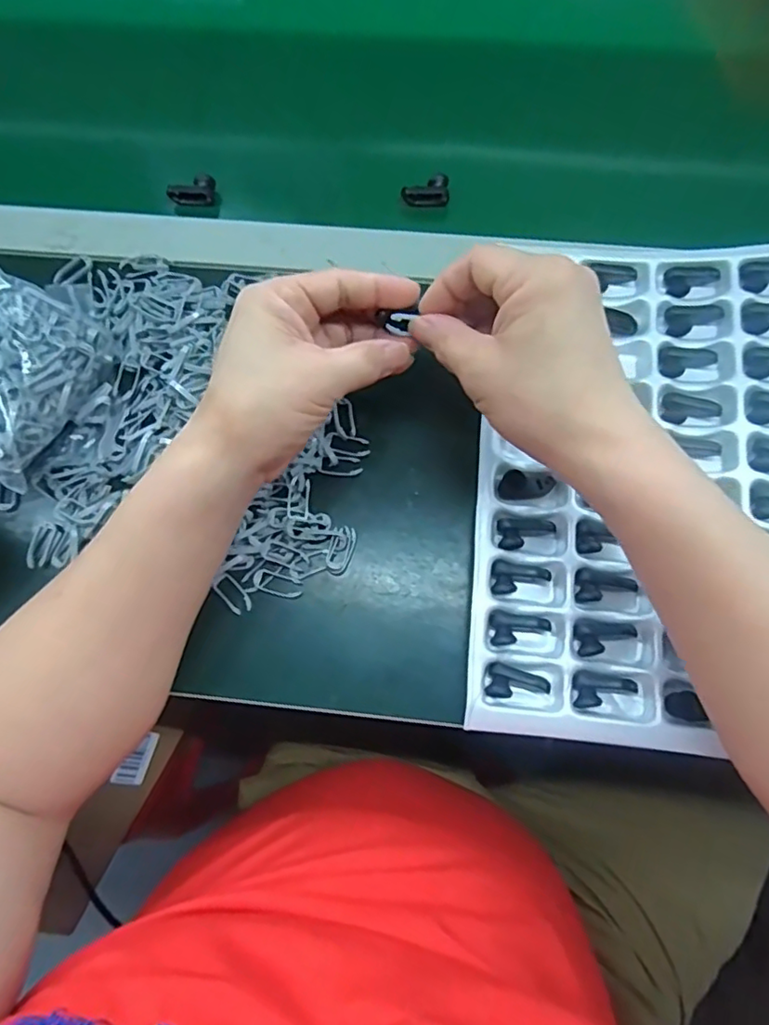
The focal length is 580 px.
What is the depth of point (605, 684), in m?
0.331
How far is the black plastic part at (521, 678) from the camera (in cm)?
33.7
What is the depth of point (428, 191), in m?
0.435
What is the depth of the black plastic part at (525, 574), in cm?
35.4
